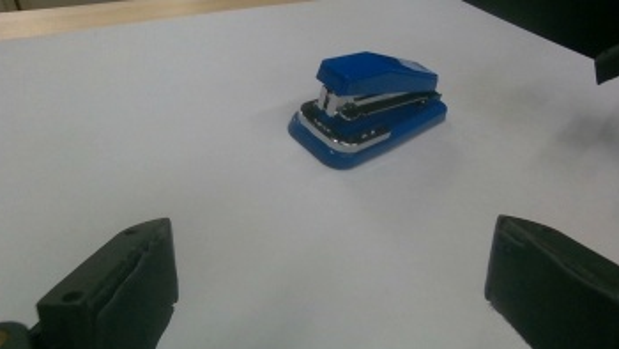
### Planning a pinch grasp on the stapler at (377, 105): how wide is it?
about 6.7 cm

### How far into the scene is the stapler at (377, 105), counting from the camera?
about 26.0 cm

